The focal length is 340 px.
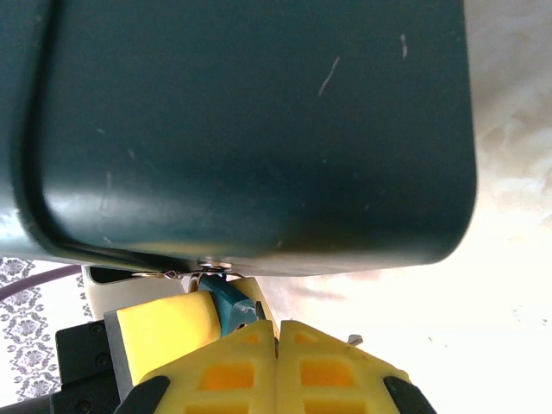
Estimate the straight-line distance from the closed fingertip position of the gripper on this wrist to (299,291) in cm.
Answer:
21.3

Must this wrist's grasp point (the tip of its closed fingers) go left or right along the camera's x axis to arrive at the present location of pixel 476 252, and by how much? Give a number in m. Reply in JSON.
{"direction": "right", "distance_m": 0.083}

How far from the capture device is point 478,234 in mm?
138

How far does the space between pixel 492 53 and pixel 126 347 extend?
0.530ft

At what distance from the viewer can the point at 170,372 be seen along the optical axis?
0.066m

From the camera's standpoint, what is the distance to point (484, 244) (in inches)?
5.37

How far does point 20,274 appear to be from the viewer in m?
0.652

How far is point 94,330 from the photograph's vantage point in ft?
0.520

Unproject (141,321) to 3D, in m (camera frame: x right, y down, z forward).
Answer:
(-0.045, 0.037, 0.112)

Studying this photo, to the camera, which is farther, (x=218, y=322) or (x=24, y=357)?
(x=24, y=357)

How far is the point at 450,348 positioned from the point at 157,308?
138mm

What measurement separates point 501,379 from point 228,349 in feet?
0.433

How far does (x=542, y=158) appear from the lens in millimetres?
111

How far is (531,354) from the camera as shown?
128 millimetres

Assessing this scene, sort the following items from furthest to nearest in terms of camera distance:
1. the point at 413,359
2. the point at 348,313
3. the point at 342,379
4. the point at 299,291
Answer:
1. the point at 299,291
2. the point at 348,313
3. the point at 413,359
4. the point at 342,379

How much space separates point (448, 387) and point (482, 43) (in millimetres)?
157

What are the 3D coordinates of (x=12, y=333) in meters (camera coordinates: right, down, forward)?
(-0.500, 0.233, 0.637)

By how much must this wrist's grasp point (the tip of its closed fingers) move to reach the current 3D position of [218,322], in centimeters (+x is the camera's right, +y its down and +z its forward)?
(-2.0, 0.2, 2.1)

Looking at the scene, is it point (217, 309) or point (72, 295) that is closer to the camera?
point (217, 309)

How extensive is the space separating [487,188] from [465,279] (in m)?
0.043

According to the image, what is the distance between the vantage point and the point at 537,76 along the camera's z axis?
0.108m

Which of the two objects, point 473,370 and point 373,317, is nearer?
point 473,370

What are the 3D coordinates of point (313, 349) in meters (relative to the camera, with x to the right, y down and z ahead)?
(0.008, 0.030, 0.074)

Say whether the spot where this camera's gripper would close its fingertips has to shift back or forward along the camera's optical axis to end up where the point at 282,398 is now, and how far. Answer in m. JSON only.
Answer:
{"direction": "back", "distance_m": 0.035}

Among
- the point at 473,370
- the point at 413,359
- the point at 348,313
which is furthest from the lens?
the point at 348,313

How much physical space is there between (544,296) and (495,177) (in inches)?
1.80

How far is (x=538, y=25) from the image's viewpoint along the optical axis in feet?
0.345
